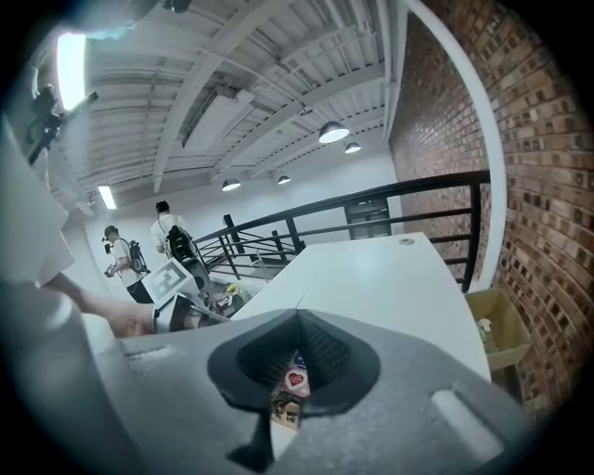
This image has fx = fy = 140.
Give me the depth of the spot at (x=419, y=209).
253.1 centimeters.
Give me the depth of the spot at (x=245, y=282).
212.5 centimeters.
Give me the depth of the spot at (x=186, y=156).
262.7 centimeters.
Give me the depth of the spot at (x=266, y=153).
460.0 centimeters.
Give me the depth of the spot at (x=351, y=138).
476.1 centimeters.
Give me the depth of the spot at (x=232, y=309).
160.6 centimeters.
